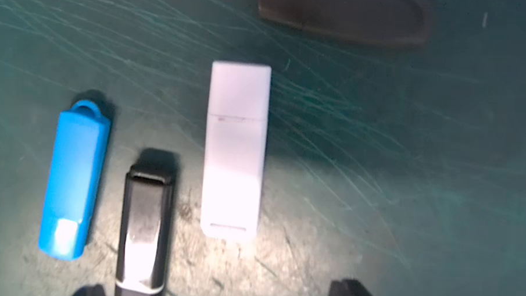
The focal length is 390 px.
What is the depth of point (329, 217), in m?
0.138
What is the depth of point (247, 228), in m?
0.135
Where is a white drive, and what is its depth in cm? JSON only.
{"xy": [236, 153], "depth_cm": 13.4}
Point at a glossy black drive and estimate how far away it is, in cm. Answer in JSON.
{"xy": [143, 238], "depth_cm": 13.8}
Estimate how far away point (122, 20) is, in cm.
13.8
